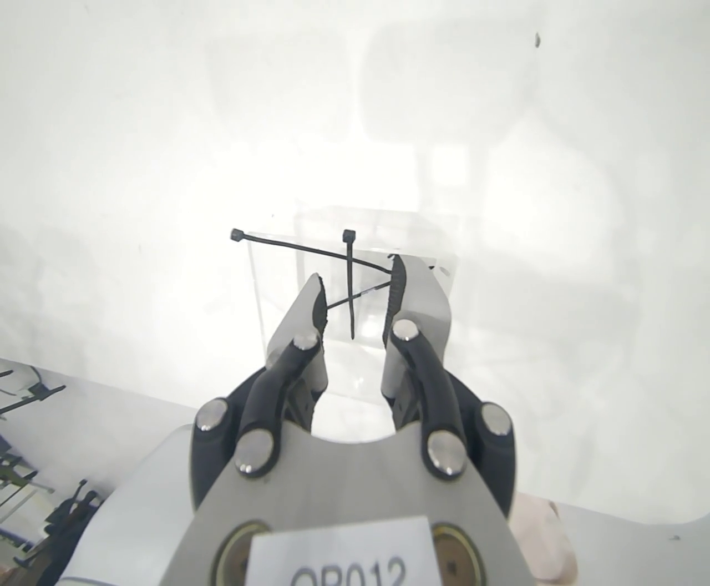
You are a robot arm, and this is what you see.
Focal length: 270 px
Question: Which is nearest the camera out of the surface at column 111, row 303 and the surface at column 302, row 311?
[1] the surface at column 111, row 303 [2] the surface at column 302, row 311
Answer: 2

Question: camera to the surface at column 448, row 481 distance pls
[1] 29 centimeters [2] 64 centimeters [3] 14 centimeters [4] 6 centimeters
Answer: 4

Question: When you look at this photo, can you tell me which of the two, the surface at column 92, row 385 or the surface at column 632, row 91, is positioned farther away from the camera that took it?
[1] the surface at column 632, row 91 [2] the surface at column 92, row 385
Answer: 2

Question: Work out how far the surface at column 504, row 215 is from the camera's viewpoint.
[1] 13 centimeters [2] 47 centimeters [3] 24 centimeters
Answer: 1

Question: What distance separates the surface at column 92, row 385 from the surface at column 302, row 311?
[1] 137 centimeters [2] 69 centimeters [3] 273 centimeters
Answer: 3

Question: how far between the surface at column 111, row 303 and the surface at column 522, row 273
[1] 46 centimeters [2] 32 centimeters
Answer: 2

